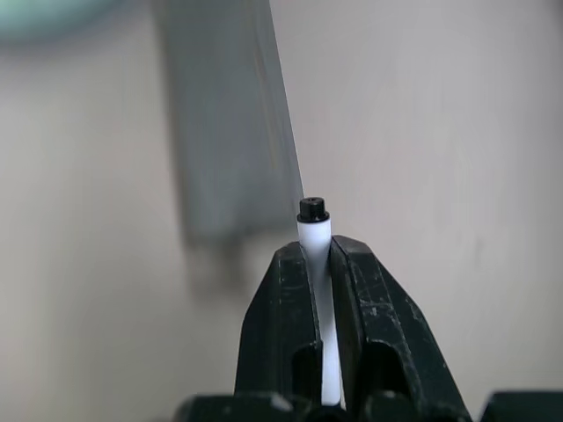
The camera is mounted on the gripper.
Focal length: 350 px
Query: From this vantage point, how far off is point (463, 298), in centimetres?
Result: Approximately 17.1 centimetres
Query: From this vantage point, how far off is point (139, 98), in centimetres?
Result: Approximately 20.3 centimetres
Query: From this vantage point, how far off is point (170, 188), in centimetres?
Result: Approximately 19.4 centimetres
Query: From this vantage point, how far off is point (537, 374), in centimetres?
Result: Approximately 16.3 centimetres
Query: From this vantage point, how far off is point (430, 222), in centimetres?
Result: Approximately 17.7 centimetres
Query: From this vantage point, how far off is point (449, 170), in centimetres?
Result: Approximately 17.8 centimetres
